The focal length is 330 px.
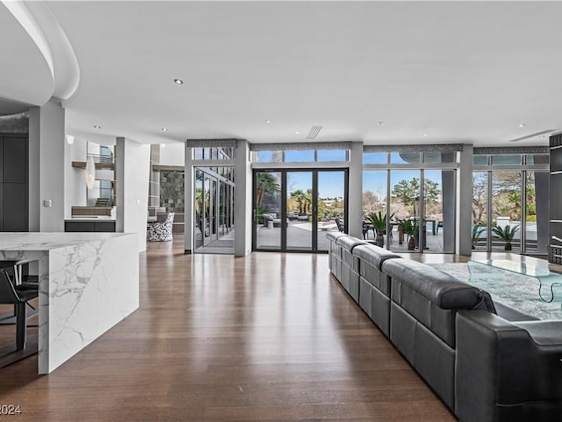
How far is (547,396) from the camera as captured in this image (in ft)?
4.58

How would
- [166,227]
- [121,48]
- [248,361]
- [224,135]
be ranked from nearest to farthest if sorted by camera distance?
[248,361] < [121,48] < [224,135] < [166,227]

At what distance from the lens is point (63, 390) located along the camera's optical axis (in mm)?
2026

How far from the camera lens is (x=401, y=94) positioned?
4398 millimetres

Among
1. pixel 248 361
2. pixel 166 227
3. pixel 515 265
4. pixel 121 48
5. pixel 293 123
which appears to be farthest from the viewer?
pixel 166 227

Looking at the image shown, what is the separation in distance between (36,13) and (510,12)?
152 inches

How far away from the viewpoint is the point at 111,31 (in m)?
2.86

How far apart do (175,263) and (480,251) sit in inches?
287

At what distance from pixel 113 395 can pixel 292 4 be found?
2.93 meters

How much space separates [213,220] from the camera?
891 centimetres

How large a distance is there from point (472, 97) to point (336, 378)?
167 inches

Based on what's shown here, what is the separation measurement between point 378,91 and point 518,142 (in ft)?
17.9

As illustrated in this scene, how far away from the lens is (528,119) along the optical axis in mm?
5615

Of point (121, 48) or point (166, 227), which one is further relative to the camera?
point (166, 227)

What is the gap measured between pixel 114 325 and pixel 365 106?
14.2 ft

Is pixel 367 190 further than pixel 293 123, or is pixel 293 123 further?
pixel 367 190

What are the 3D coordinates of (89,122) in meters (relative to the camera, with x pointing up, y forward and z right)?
(1.63, 6.08, -3.56)

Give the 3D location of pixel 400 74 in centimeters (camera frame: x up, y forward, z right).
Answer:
(157, 373, 137)

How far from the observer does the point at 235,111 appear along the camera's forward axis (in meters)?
5.30

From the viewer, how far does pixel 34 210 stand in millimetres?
4900

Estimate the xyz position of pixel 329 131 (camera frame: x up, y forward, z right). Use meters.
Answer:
(1.59, 6.57, 0.98)

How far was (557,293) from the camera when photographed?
10.3 feet

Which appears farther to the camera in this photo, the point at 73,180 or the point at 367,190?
the point at 73,180
